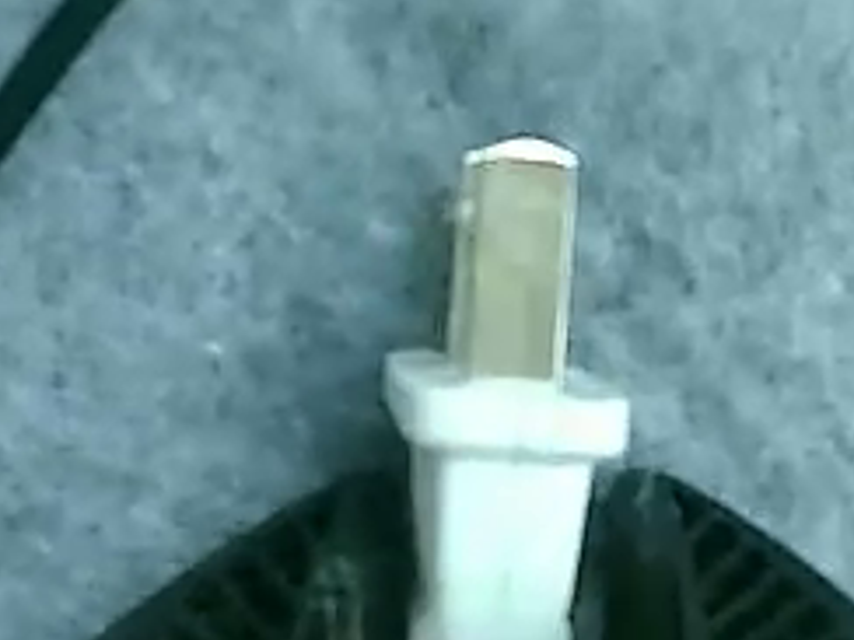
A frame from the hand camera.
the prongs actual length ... 16mm
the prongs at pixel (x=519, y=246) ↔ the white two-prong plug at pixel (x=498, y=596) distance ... 24mm
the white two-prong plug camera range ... 106mm
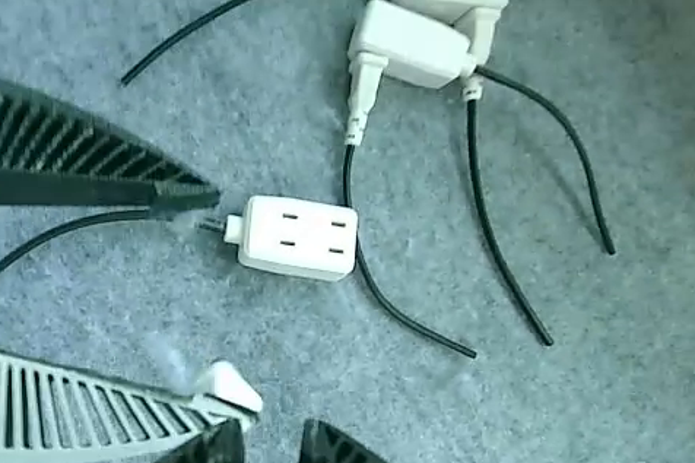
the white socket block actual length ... 57mm
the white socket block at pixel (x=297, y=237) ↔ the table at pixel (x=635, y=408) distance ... 207mm
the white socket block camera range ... 282mm
